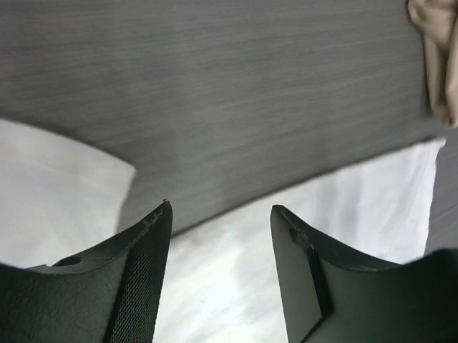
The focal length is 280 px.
With the gripper as reference, the fabric near x=371, y=204 sits to the right.
With the gripper as reference, the cloth near x=64, y=189 sits to the left.
The approach-axis offset between the TCP and the cloth near x=64, y=189 is 0.020 m.
The along-axis distance from the fingertips to the fabric near x=371, y=204 works out to 0.090 m.
